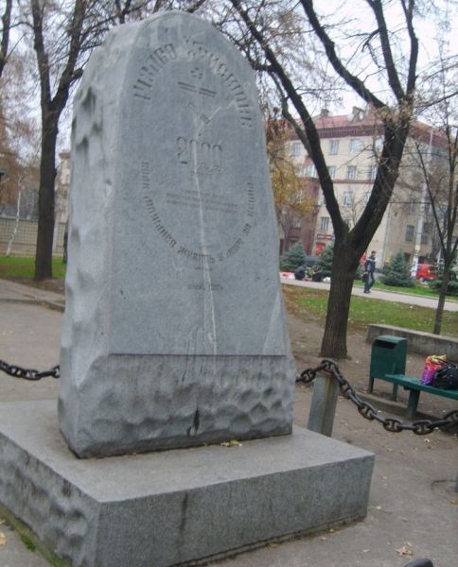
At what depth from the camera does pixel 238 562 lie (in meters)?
3.68

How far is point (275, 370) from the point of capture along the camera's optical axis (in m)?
4.65

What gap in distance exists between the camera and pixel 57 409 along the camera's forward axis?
4.54 meters

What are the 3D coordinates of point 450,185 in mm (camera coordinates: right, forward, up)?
(4835, 14898, 2134)

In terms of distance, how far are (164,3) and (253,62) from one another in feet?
7.99

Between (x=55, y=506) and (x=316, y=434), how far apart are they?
2.18 m

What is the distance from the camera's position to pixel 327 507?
13.9 feet

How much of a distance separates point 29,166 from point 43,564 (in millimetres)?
41301

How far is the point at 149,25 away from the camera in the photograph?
426 centimetres

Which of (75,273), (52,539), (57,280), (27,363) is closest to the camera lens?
(52,539)

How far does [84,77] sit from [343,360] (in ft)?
26.6

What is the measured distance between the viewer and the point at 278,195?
24953mm

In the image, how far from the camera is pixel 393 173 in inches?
424

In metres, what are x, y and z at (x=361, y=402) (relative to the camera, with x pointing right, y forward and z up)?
(1.00, 5.16, -0.90)

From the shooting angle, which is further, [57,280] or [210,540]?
[57,280]

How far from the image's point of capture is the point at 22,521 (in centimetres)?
375

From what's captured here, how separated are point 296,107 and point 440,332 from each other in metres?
8.63

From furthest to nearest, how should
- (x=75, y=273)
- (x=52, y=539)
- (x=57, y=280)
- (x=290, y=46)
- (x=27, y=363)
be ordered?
(x=57, y=280)
(x=290, y=46)
(x=27, y=363)
(x=75, y=273)
(x=52, y=539)

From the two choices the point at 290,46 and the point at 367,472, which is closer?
the point at 367,472

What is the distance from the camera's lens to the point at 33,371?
506cm

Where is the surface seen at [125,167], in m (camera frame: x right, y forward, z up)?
(-0.61, 4.04, 0.69)

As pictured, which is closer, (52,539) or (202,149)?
(52,539)

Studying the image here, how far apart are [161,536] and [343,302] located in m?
8.46
